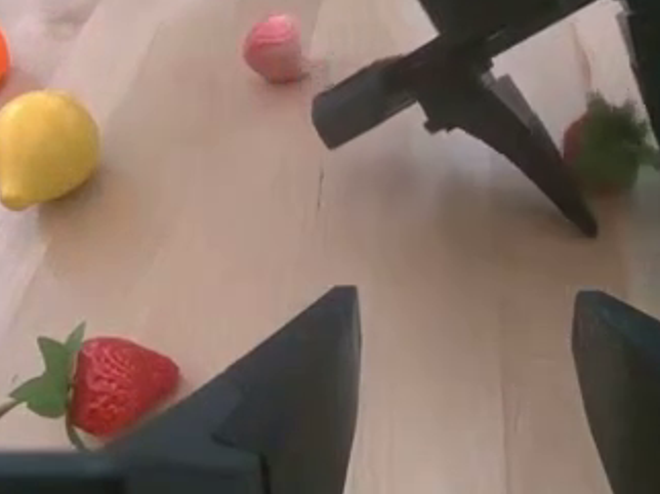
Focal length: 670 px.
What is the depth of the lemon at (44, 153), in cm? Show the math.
True size ≈ 4.5 cm
Edges: (26, 95), (59, 197)
Apparent size = √((59 - 26)² + (197 - 95)²) = 107 px
Depth = focal length × true size / apparent size = 670 × 4.5 / 107 = 28.2 cm
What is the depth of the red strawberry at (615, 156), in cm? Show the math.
True size ≈ 3.6 cm
Edges: (587, 111), (631, 182)
Apparent size = √((631 - 587)² + (182 - 111)²) = 84 px
Depth = focal length × true size / apparent size = 670 × 3.6 / 84 = 28.7 cm
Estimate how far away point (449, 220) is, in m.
0.277
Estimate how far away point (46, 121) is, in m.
0.280
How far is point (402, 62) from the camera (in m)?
0.245
